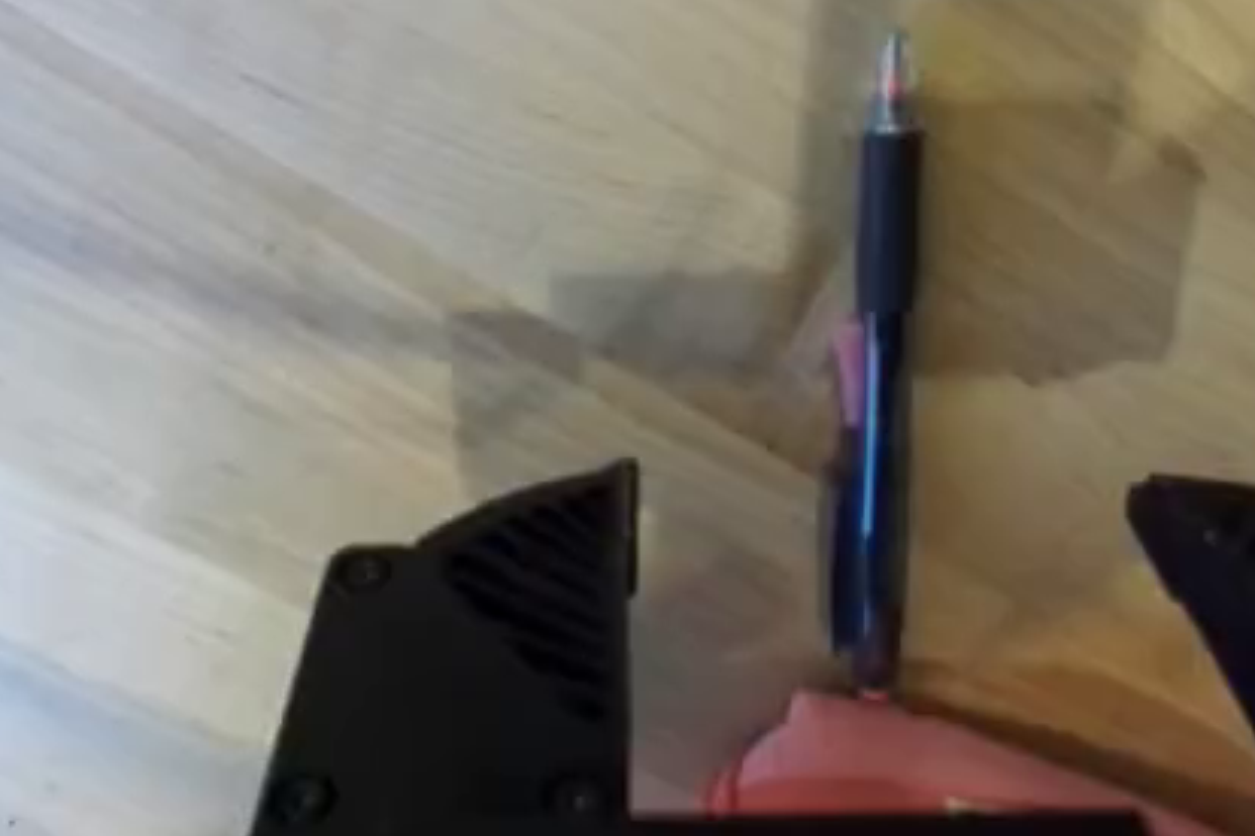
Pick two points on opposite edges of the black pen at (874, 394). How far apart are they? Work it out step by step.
True span ≈ 14.2 cm
Edge pixels: (864, 692), (886, 44)
Span in the image = √((886 − 864)² + (692 − 44)²) = 648 px
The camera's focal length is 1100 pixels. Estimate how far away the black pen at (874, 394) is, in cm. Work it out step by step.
Depth = focal length × true span / span in the image = 1100 × 14.2 / 648 = 24.1 cm
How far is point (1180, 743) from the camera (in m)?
0.271
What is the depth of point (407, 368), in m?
0.229
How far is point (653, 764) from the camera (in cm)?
27.4
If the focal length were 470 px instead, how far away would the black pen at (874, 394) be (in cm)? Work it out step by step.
Depth = focal length × true span / span in the image = 470 × 14.2 / 648 = 10.3 cm
